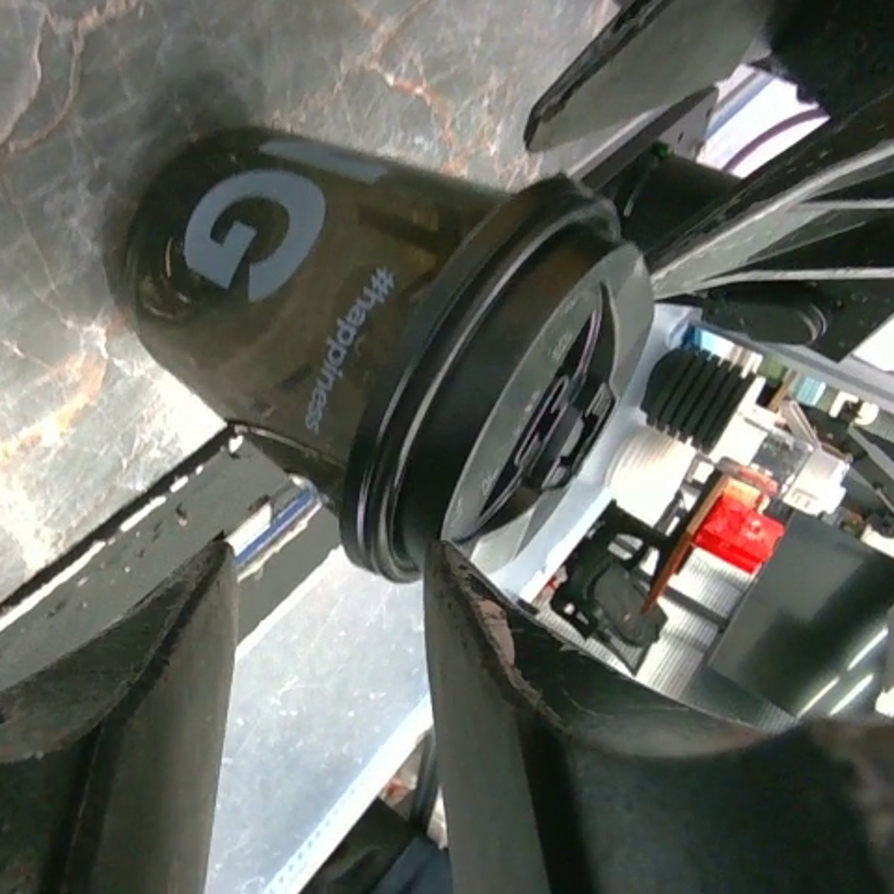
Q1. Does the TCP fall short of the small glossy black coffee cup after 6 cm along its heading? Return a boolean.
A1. False

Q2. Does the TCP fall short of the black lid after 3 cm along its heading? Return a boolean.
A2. False

